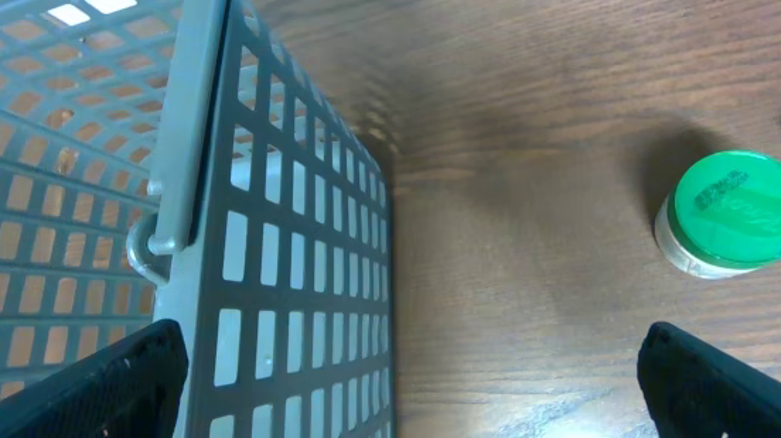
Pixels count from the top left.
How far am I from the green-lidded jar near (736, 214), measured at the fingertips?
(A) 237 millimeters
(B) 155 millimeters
A

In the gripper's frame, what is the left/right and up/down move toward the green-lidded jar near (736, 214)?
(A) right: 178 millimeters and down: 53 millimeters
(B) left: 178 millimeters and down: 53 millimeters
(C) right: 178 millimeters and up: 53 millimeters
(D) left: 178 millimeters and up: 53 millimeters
A

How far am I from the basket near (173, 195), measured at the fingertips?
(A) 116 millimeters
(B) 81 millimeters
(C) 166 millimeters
B

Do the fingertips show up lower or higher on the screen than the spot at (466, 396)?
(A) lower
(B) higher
B

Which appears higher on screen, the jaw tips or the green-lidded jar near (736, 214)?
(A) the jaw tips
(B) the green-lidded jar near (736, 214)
B

